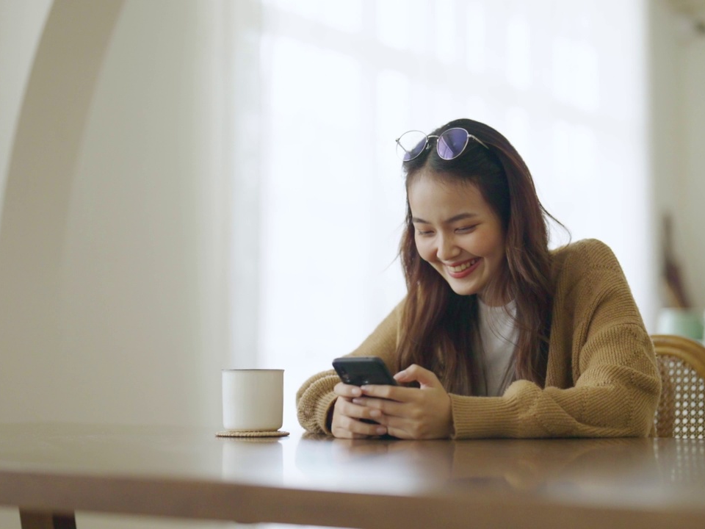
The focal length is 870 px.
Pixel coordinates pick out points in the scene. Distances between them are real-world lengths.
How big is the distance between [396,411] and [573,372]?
45 centimetres

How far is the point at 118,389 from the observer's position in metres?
2.52

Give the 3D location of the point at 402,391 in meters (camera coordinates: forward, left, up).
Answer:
(1.14, -0.06, -0.17)

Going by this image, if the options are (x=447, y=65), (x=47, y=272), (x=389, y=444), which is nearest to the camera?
(x=389, y=444)

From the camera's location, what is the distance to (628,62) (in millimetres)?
5012

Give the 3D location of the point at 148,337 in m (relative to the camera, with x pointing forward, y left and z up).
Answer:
(2.60, 0.60, -0.22)

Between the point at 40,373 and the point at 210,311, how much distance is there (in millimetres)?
562

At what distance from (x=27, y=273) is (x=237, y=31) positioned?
1.02 metres

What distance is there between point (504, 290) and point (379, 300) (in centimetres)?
159

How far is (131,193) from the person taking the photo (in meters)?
2.59

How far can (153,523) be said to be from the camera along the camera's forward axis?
2.63 metres

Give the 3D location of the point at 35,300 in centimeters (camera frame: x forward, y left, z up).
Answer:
(230, 82, -9)

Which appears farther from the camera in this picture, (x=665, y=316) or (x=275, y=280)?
(x=665, y=316)

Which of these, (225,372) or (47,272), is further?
(47,272)

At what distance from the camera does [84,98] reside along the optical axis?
2.38 meters

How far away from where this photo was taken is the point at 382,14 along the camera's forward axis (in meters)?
3.34

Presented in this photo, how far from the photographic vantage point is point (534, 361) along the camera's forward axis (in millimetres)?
1506

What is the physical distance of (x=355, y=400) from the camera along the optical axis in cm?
119

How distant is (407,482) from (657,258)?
16.4ft

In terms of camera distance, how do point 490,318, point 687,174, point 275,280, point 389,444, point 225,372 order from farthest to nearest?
point 687,174, point 275,280, point 490,318, point 225,372, point 389,444

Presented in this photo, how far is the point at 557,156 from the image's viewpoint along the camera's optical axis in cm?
439

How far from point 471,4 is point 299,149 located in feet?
4.59

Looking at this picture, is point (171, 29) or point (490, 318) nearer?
point (490, 318)
